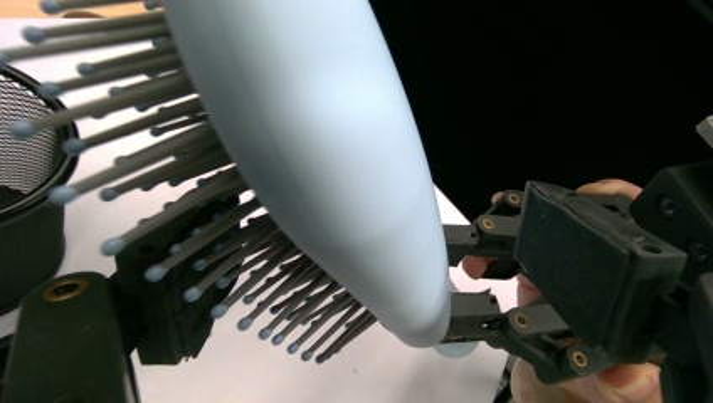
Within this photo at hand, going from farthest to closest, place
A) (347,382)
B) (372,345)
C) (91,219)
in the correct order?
(372,345)
(347,382)
(91,219)

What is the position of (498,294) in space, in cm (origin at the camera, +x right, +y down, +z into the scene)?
(16.8, 11.0, 43.0)

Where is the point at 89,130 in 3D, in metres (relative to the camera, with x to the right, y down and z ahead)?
(-0.195, -0.053, 0.265)

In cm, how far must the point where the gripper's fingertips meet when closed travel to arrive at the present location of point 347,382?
20.7

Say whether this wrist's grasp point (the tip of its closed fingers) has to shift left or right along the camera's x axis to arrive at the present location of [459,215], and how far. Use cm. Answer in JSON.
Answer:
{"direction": "right", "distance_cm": 12.6}

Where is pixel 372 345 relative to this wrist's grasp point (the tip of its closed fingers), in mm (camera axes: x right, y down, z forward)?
(3, 116, 188)

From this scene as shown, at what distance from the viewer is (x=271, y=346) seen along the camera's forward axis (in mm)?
253

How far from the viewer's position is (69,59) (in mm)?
288

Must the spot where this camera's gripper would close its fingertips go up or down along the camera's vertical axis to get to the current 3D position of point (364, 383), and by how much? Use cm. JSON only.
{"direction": "down", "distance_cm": 13.6}

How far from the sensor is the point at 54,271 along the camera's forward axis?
0.205m

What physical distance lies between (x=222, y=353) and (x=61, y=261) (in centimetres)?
11.0

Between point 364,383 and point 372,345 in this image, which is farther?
point 372,345

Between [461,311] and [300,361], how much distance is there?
0.558 feet

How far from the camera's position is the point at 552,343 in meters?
0.127

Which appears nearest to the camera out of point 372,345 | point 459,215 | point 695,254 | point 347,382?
point 695,254

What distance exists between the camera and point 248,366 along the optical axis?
0.237 metres

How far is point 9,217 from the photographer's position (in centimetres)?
12.9

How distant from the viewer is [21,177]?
0.200 metres

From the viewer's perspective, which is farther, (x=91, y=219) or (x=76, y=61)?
(x=76, y=61)

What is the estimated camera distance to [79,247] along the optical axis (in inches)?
8.71

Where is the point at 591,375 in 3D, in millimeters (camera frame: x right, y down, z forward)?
(82, 61, 127)

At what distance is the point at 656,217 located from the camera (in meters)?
0.141

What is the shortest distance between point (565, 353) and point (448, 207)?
36.0cm

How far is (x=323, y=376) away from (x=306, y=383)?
0.014m

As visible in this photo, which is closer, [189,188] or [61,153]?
[61,153]

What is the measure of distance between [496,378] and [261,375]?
0.239 metres

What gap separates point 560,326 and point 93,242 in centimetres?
25.8
